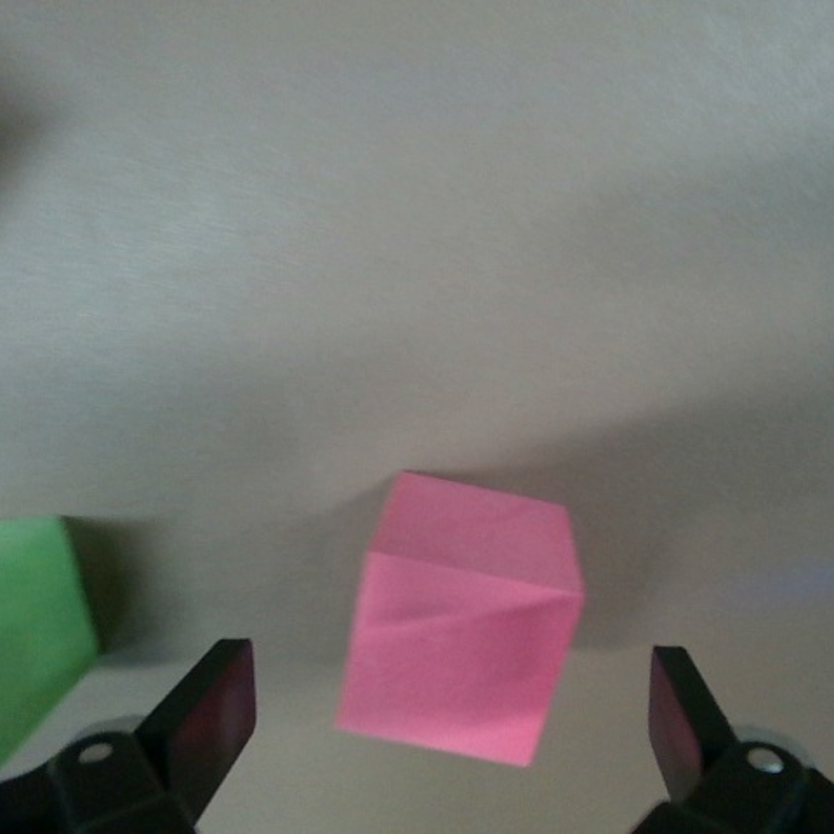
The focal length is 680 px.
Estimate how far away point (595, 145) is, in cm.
20.4
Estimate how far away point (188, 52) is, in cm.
19.8
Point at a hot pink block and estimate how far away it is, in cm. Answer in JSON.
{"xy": [463, 621], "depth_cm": 18.5}
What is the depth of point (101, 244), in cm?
21.5
